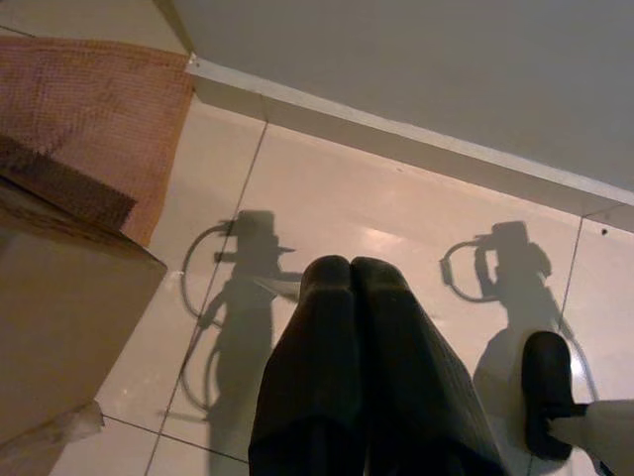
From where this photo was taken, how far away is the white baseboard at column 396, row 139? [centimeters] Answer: 61.9
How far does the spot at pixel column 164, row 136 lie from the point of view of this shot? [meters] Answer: 0.685
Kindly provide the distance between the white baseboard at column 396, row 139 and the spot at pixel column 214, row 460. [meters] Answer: 0.585
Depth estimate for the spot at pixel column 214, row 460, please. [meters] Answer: 0.637
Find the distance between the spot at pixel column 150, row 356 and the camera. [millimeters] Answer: 654
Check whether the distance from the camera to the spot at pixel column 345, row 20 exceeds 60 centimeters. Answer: Nope.
